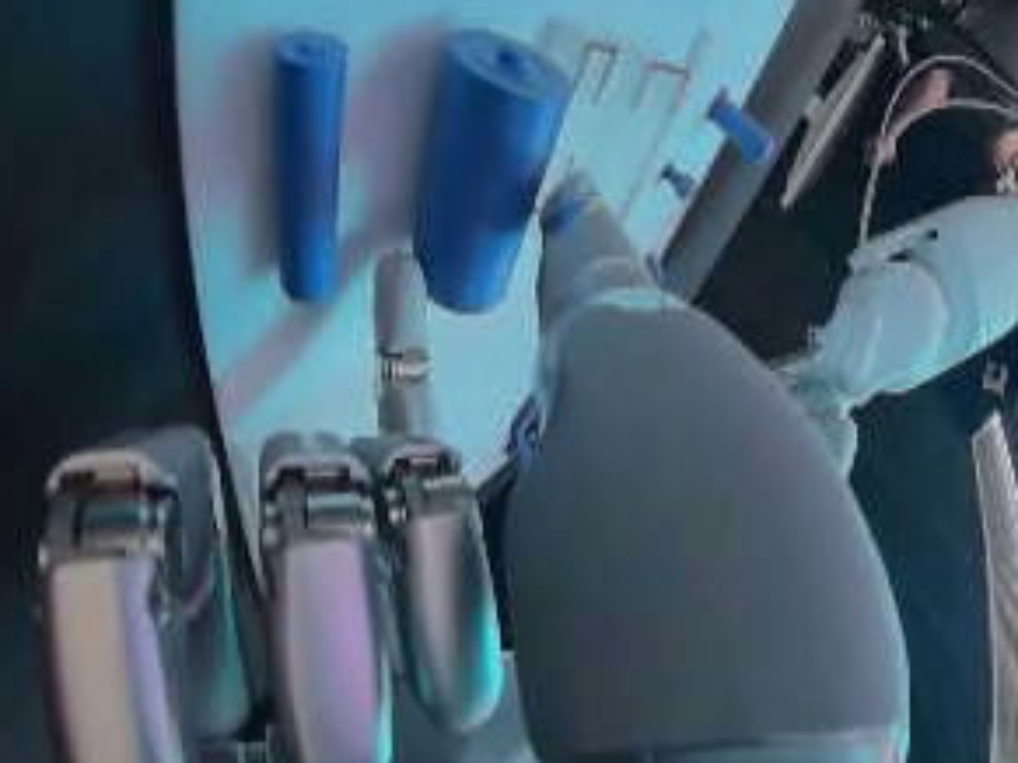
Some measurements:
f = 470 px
Prompt: So how far away from us is the thicker blue cylinder seen at column 491, row 169 in this picture? Roughly is fine.
Response: 4 in

Prompt: In this image, is the thicker blue cylinder seen at column 491, row 169 narrower than 0.6 in? (Y/N)
Response: N

